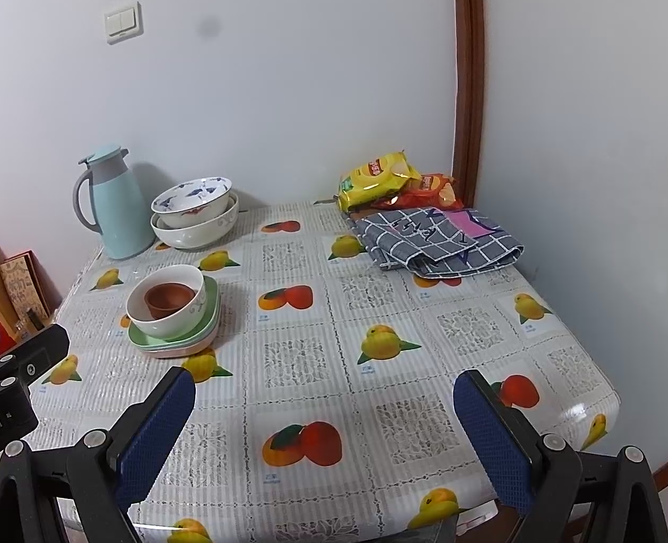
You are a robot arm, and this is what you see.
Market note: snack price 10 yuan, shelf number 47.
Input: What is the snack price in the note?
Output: 10 yuan
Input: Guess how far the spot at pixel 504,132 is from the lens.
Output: 25.2 inches.
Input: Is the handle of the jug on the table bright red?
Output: No, the jug's handle is grey.
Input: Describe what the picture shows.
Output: Two dark gripper arms reach toward a table against a wall, with household items set out along its back and left side.
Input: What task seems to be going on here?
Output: Possibly tidying a table
